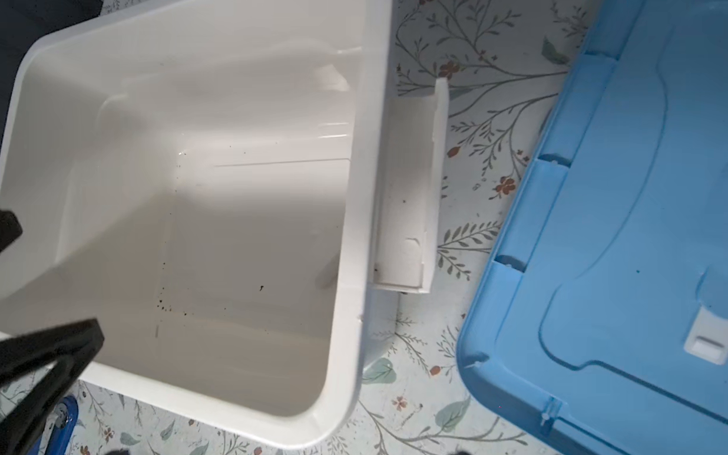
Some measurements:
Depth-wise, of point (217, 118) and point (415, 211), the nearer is point (415, 211).
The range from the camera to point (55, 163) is 31.5 cm.
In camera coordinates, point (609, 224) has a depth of 30.0 cm.
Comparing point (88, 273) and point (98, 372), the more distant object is point (88, 273).
